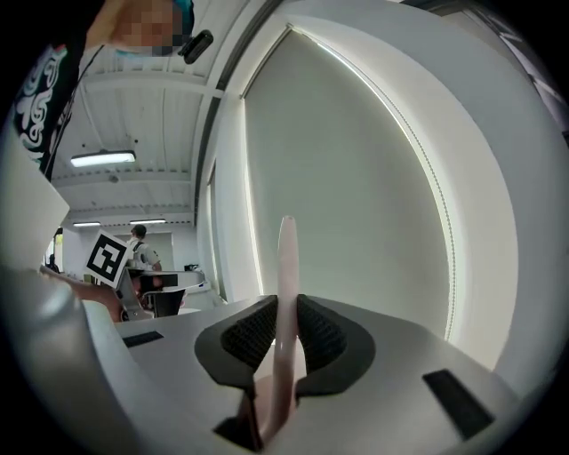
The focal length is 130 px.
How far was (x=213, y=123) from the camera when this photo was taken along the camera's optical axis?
1397 millimetres

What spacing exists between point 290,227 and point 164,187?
13.559 feet

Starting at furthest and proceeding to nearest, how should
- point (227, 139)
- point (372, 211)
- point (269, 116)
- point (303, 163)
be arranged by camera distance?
point (227, 139)
point (269, 116)
point (303, 163)
point (372, 211)

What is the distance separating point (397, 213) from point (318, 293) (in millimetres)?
342

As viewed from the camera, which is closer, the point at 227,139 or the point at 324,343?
the point at 324,343

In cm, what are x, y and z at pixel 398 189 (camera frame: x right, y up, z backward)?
(24.0, 8.4, -23.5)

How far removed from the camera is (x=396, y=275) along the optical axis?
24.3 centimetres

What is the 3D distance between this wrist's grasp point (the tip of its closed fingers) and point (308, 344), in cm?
4.7

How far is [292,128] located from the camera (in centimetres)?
49.4

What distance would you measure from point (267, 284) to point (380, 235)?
62.9cm

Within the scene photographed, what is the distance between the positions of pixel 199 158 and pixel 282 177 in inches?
94.67

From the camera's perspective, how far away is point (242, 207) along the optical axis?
0.83 metres

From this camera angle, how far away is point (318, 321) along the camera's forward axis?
2.91 inches

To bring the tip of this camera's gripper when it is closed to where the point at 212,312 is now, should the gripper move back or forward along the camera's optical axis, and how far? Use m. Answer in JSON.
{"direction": "back", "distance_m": 0.037}

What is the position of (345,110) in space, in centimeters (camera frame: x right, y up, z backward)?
(17.4, 35.3, -30.6)

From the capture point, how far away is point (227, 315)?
0.225 ft

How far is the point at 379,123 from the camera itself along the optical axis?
0.24 meters

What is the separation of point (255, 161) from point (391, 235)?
2.672 feet

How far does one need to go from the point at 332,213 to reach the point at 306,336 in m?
0.34

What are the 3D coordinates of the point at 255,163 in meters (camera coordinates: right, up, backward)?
(-0.196, 0.406, -0.783)

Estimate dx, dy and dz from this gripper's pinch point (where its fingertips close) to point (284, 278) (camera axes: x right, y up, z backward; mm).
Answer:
(5, 11, -3)

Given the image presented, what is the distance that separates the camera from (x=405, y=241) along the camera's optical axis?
230mm

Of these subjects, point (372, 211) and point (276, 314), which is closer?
point (276, 314)

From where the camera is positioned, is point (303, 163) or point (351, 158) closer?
point (351, 158)

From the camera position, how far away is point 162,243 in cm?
409.4

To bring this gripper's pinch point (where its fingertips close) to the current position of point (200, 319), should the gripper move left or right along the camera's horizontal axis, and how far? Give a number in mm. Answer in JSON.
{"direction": "left", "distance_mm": 42}

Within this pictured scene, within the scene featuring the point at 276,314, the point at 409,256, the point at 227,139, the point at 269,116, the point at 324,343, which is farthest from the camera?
the point at 227,139
